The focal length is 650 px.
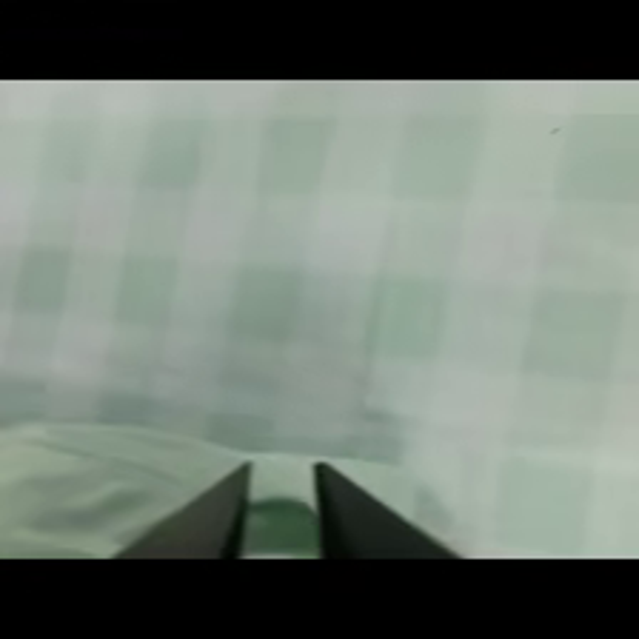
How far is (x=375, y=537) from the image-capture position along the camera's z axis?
14.0 cm

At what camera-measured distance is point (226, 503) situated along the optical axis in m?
0.160

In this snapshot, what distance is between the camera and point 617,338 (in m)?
0.296

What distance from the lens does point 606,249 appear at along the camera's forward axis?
301mm

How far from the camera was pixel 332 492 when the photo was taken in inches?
6.70

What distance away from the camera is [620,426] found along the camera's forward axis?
29.3cm

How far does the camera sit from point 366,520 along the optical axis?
0.150 metres

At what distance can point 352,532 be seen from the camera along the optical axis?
146 millimetres

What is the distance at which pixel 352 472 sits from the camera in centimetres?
33.4
